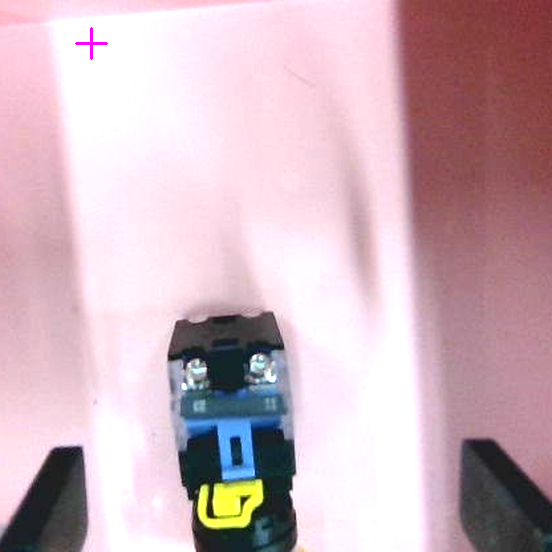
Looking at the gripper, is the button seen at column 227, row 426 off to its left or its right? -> The answer is left.
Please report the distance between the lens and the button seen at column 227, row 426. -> About 153 millimeters.
